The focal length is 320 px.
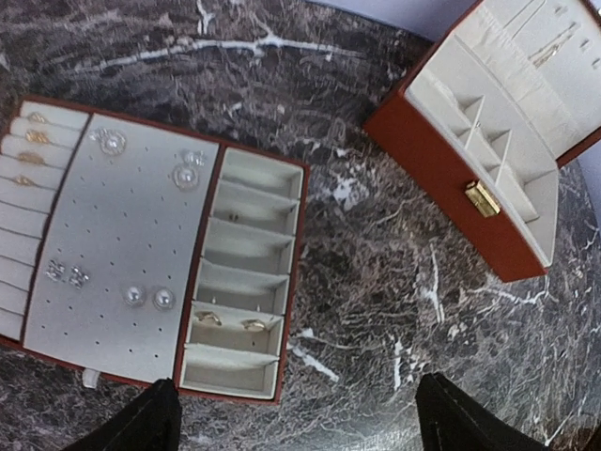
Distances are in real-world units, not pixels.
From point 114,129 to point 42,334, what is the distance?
0.129 meters

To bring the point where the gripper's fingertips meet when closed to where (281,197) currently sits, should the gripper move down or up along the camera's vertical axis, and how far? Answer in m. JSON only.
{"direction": "up", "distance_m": 0.072}

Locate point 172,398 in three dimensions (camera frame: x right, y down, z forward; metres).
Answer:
(-0.039, 0.055, 0.088)

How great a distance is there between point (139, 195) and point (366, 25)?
1.096ft

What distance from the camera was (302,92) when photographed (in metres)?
0.264

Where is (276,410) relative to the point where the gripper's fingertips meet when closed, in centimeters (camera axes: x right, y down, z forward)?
(-1.3, 6.5, 9.4)

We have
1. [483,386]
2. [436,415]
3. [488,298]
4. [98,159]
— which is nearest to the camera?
[436,415]

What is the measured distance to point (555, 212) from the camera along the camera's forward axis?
27.9 centimetres

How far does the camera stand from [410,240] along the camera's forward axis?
0.264m

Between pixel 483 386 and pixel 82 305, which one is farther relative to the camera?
pixel 483 386

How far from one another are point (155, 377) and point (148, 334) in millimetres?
24

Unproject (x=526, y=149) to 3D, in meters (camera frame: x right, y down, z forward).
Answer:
(0.301, -0.099, 0.332)

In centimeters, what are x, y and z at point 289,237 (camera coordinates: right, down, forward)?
(-0.2, 0.6, 19.8)

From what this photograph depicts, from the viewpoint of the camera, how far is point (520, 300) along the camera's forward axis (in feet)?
1.007

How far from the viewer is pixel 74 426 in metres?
0.138

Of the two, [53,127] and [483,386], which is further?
[483,386]

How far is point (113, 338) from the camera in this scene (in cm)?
14.5

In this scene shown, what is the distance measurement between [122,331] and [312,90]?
239 mm

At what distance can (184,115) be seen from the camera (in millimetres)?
219

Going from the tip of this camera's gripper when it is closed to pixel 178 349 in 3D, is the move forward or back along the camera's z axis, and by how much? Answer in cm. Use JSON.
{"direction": "forward", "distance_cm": 6.4}

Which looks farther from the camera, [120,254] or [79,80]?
[79,80]

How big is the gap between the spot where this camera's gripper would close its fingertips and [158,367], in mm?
95

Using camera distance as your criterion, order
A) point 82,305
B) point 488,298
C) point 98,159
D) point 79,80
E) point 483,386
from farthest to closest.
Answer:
point 488,298 > point 483,386 > point 79,80 > point 98,159 > point 82,305

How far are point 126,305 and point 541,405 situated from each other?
0.469 m

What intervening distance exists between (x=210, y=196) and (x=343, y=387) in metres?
0.157

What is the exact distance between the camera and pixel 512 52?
0.283 meters

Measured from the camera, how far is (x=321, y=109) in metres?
0.267
